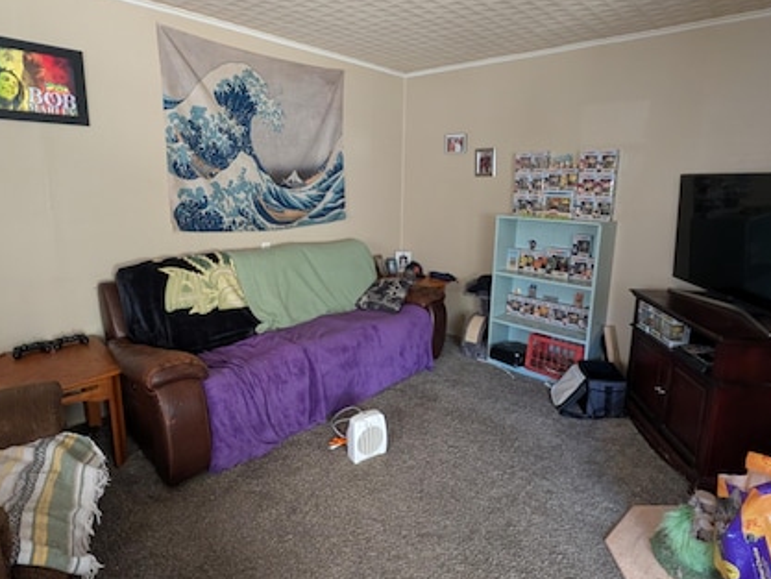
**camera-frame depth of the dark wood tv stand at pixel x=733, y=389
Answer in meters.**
2.1 metres.

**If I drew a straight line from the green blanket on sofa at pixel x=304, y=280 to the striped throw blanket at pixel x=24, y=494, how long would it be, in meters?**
1.7 metres.

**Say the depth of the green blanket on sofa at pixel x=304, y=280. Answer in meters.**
3.1 metres.

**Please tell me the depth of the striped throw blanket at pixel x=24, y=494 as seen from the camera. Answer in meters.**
1.6 metres.

